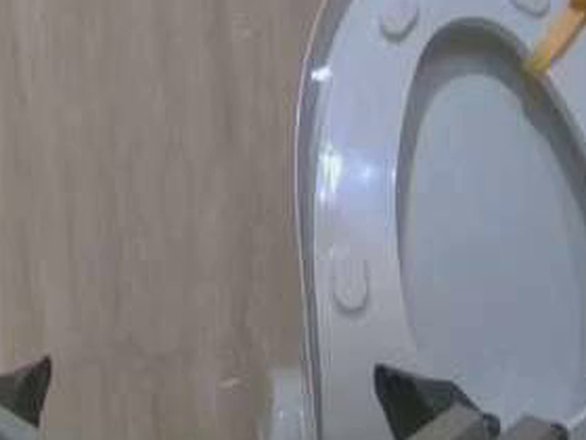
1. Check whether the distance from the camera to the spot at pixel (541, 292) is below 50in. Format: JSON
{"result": true}
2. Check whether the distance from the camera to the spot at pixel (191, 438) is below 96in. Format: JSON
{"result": true}
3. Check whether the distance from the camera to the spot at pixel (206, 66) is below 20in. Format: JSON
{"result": false}
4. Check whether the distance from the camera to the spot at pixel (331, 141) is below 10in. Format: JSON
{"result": false}
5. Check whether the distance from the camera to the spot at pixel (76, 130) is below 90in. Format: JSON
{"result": true}
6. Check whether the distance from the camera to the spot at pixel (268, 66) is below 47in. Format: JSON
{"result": true}
